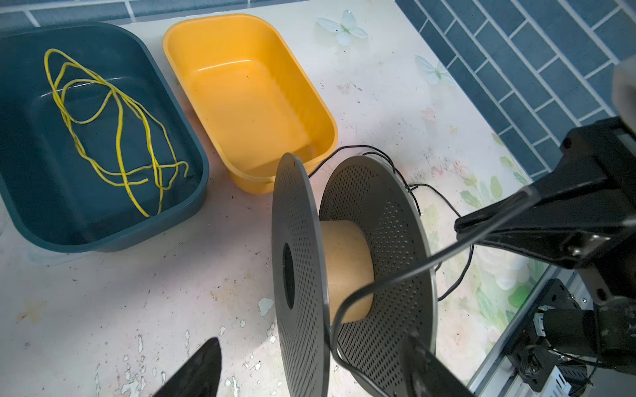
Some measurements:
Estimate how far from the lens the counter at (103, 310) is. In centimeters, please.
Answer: about 23.9 cm
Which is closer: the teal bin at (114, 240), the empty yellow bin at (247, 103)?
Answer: the teal bin
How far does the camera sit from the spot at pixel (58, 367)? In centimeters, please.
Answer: about 21.7 cm
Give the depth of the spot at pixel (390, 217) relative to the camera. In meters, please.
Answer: about 0.153 m
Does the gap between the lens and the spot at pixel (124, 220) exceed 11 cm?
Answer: yes
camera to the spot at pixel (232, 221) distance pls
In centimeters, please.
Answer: about 30.2 cm
